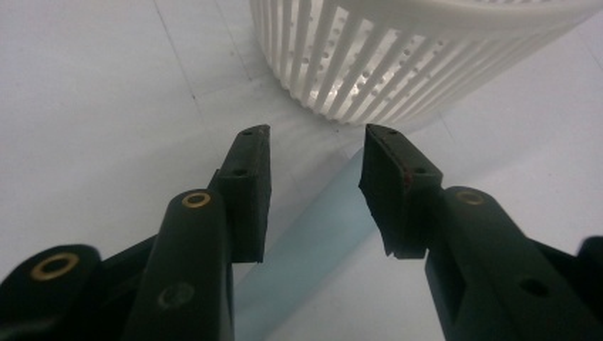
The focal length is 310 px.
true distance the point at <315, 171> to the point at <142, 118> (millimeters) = 88
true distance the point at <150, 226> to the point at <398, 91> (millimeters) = 123
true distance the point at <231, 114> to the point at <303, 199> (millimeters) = 57
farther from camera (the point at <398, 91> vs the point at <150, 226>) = point at <150, 226>
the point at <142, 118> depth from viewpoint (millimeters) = 150
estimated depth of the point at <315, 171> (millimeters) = 158
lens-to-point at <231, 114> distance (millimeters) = 157
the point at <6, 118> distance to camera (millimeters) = 141
